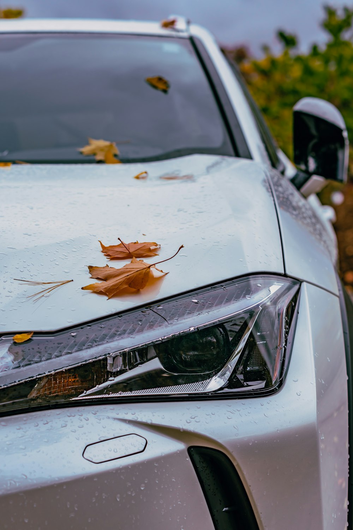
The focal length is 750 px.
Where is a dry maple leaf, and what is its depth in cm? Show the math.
Location: (123, 276)
Opposite edges: (81, 288), (183, 246)
Size in pixels = √((183 - 81)² + (288 - 246)²) = 110 px
Real size ≈ 15.5 cm
Distance = focal length · real size / size in pixels = 750 · 15.5 / 110 = 105.7 cm
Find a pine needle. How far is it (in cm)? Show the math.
Location: (44, 290)
Opposite edges: (13, 279), (73, 280)
Size in pixels = √((73 - 13)² + (280 - 279)²) = 60 px
Real size ≈ 8.2 cm
Distance = focal length · real size / size in pixels = 750 · 8.2 / 60 = 102.5 cm
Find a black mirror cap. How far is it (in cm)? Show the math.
Location: (321, 139)
Opposite edges: (308, 97), (331, 179)
Size in pixels = √((331 - 308)² + (179 - 97)²) = 85 px
Real size ≈ 18.0 cm
Distance = focal length · real size / size in pixels = 750 · 18.0 / 85 = 158.8 cm
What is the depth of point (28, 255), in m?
1.075
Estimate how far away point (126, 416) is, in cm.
97.8
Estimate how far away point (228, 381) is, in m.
1.019
